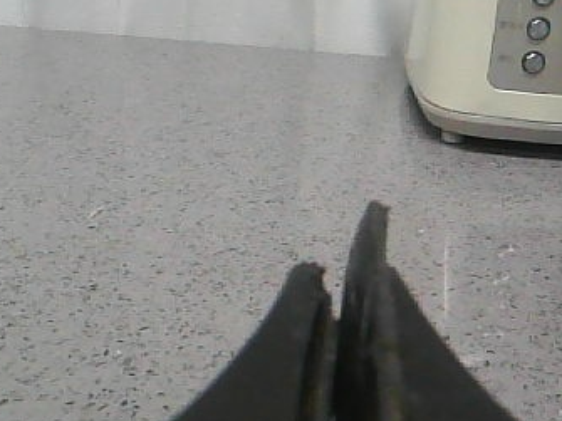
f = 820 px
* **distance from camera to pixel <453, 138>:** 520 millimeters
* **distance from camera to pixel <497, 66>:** 482 millimeters
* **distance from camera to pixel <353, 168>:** 476 millimeters
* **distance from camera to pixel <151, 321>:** 318 millimeters
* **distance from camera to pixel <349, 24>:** 750 millimeters
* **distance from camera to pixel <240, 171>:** 464 millimeters
